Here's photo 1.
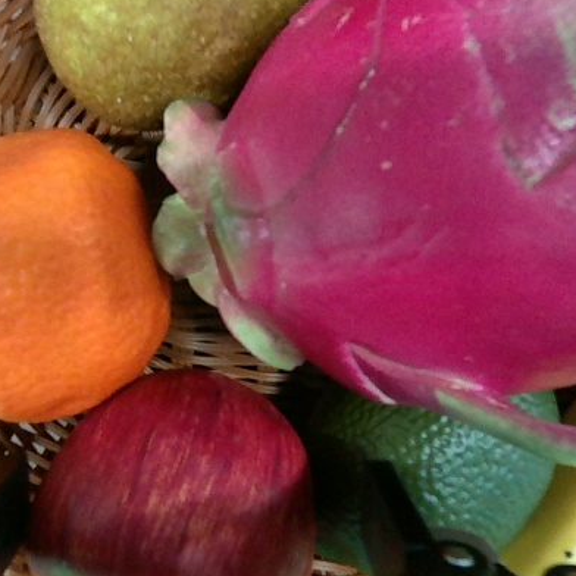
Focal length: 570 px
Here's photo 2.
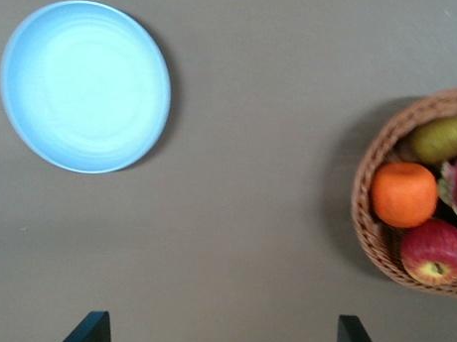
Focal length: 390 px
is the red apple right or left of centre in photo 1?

left

